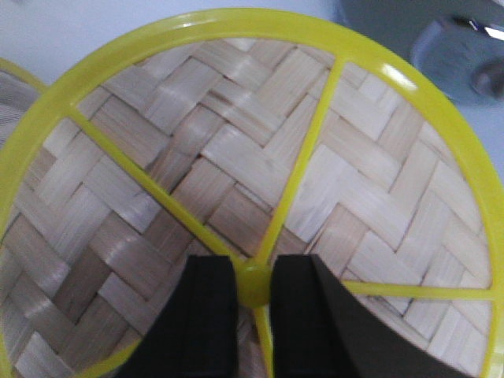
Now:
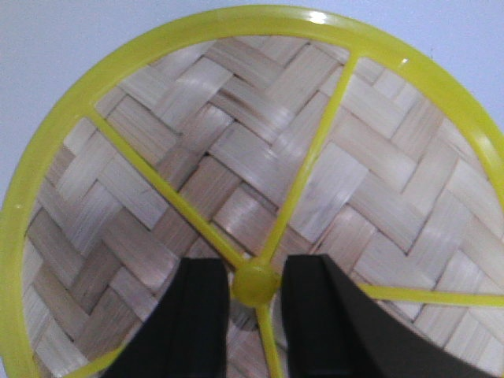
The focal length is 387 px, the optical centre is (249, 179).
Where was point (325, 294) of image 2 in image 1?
on the gripper
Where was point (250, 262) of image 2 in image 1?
moved
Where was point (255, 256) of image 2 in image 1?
moved
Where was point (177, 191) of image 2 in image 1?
moved
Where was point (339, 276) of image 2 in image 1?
on the gripper
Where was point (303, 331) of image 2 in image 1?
on the gripper
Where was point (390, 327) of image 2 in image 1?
on the gripper
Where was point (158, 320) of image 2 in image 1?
on the gripper
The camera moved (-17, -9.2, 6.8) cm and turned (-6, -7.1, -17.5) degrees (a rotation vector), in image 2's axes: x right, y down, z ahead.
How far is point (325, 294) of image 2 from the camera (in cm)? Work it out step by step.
In image 1: it moves with the camera, so can't triangulate
Depth: about 9.6 cm
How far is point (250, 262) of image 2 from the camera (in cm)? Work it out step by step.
In image 1: it moved, so can't triangulate
Depth: about 12.7 cm
